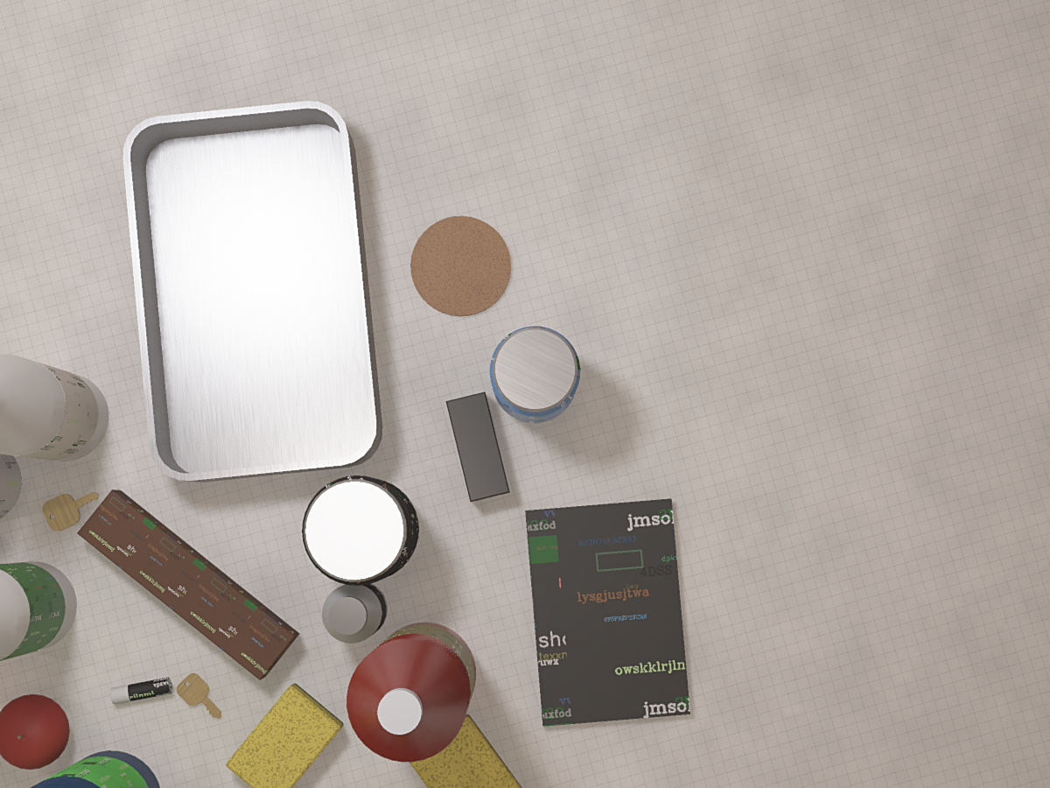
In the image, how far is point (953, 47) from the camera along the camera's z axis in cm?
161.7

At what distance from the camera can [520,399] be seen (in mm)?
1467

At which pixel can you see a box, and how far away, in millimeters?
(188, 583), 1552 millimeters

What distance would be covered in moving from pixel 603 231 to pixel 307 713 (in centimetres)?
48.0

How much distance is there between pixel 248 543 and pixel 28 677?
21.8 centimetres

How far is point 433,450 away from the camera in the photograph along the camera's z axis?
159.5 cm

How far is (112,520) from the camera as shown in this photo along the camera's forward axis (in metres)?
1.556

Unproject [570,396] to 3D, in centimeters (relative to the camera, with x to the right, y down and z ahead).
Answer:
(3.7, 0.2, 148.6)

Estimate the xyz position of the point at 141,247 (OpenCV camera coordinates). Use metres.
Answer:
(-0.320, -0.122, 1.553)

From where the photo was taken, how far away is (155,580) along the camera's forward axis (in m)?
1.552

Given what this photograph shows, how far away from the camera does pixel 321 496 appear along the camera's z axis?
1.466m

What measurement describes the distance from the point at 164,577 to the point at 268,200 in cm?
33.4

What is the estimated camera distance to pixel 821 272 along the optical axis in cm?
160.5

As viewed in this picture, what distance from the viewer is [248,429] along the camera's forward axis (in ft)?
5.227

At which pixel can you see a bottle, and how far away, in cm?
(354, 612), 148.0 cm

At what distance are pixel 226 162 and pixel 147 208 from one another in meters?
0.078
